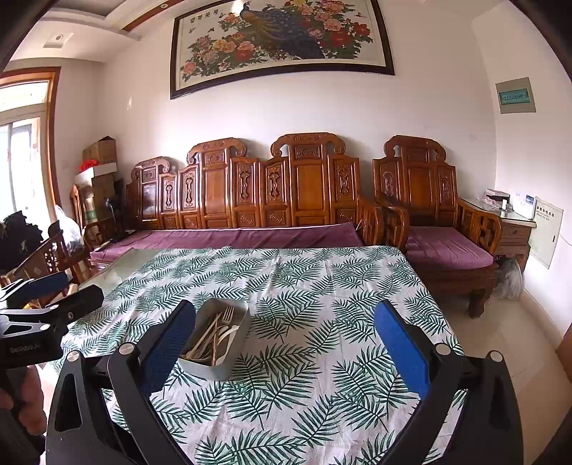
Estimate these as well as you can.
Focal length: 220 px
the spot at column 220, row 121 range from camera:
1.48 metres
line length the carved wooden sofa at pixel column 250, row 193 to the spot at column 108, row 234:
1.36 metres
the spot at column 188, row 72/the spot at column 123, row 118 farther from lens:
the spot at column 123, row 118
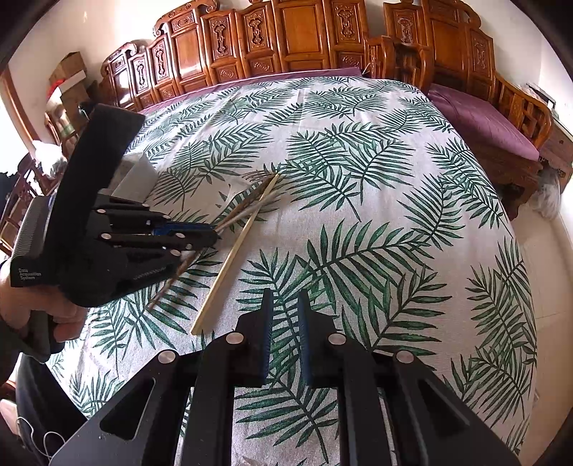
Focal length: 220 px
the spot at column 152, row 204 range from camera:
0.27 metres
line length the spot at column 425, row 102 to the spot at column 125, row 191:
0.61 metres
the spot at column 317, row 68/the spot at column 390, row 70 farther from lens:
the spot at column 317, row 68
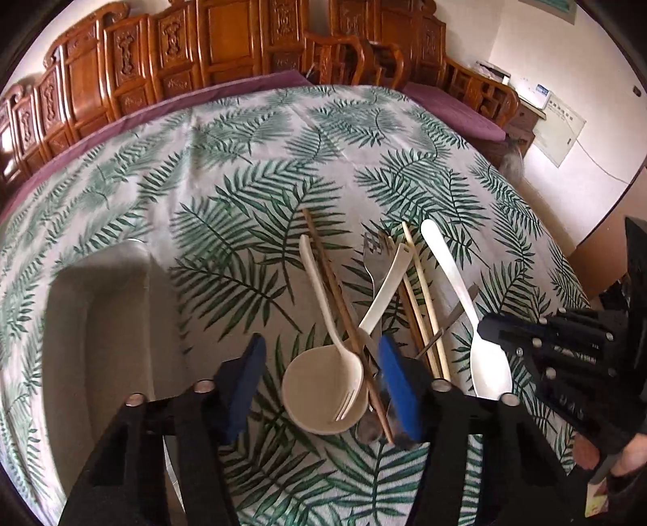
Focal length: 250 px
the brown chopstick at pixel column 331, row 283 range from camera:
0.20 metres
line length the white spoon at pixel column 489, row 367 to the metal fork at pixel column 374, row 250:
0.14 metres
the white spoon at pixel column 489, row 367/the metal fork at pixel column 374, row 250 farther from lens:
the metal fork
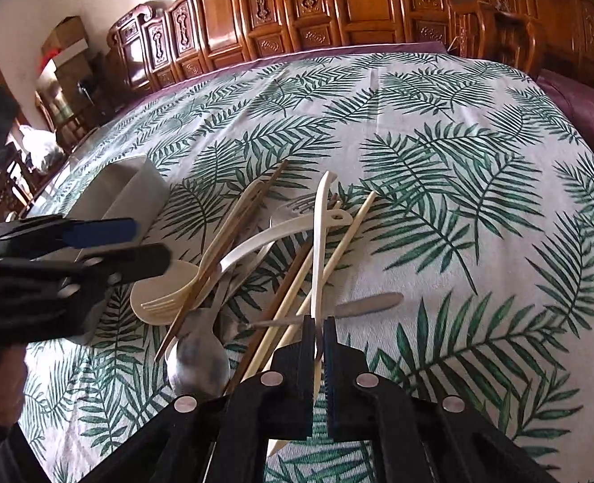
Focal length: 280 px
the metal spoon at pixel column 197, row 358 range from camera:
0.15 metres
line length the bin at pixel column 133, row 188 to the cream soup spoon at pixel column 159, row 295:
0.13 metres
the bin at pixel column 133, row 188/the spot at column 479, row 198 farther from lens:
the bin at pixel column 133, row 188
